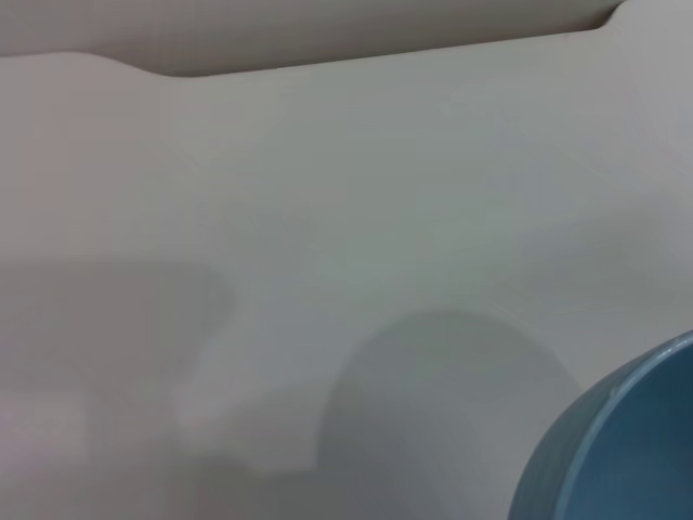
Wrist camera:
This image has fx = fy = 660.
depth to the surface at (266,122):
35 cm.
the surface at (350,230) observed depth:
33 cm.
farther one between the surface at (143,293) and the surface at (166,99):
The surface at (166,99).
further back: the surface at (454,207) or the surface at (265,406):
The surface at (454,207).
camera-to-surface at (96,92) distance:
33 cm.
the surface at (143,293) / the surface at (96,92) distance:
11 cm.
